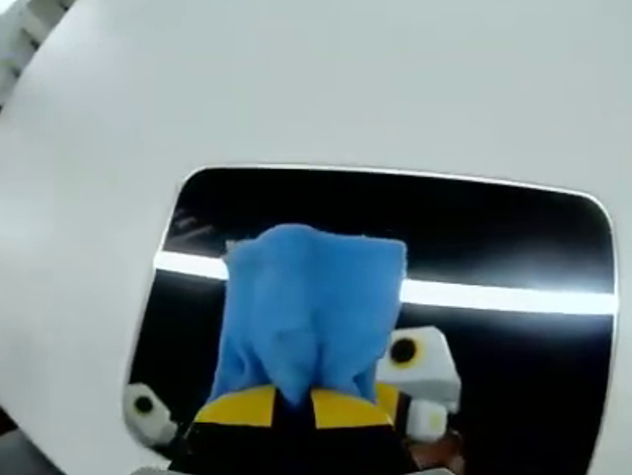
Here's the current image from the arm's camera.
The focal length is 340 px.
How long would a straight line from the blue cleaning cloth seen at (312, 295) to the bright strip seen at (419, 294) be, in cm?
5 cm.
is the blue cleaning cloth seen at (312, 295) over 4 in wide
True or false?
False.
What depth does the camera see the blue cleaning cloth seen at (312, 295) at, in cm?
11 cm.
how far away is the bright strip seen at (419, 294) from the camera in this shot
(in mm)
128 mm.
